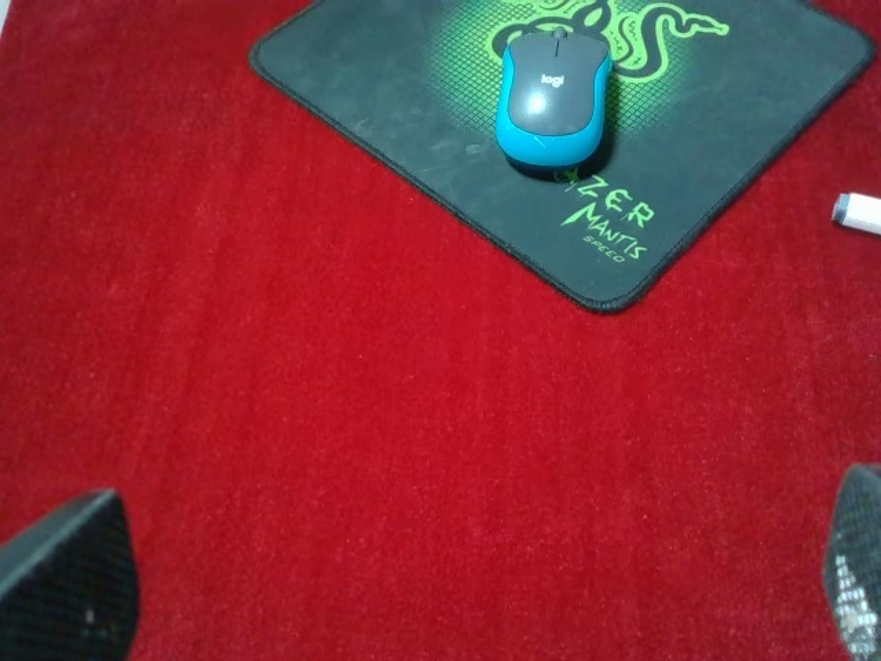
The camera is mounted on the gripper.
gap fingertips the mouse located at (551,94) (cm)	33.4
